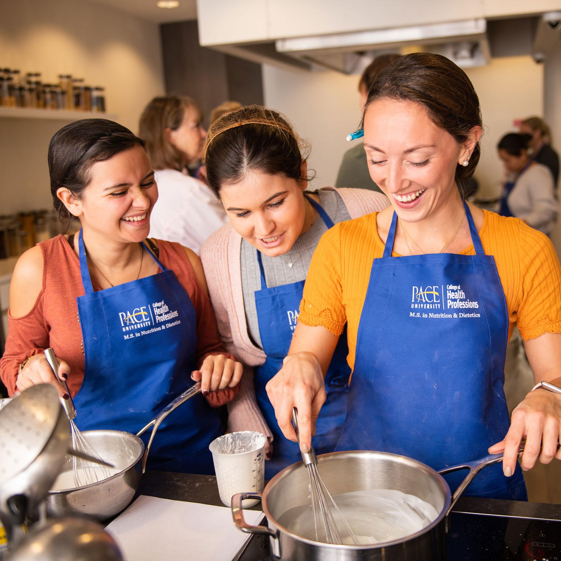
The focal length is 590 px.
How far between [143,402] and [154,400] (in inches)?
1.0

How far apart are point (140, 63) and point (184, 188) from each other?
301 cm

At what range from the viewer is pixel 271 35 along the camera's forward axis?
2.63m

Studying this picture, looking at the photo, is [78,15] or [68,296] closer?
[68,296]

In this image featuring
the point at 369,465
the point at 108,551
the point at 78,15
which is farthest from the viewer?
the point at 78,15

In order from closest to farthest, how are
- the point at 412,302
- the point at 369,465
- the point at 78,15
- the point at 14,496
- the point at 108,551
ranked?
the point at 108,551
the point at 14,496
the point at 369,465
the point at 412,302
the point at 78,15

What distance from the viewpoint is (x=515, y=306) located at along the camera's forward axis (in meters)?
1.08

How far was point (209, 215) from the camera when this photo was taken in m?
2.19

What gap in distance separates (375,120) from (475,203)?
390cm

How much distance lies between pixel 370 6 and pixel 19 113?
1958mm

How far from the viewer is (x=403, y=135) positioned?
3.21 feet

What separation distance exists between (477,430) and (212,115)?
2.29 m

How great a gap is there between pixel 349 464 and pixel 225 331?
25.1 inches

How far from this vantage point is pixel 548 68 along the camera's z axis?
521 cm

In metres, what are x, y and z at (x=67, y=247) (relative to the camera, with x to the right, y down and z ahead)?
(-0.49, -0.08, 1.34)

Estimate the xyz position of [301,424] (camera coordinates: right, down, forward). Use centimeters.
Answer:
(3, 22, 91)

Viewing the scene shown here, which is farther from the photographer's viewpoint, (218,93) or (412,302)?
(218,93)

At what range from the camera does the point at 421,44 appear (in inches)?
106

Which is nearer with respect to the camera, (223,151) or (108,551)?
(108,551)

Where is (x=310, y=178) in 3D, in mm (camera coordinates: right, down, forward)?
(71, -245, 1417)

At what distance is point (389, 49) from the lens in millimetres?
3725

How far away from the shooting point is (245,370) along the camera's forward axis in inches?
57.4

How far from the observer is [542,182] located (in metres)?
3.78
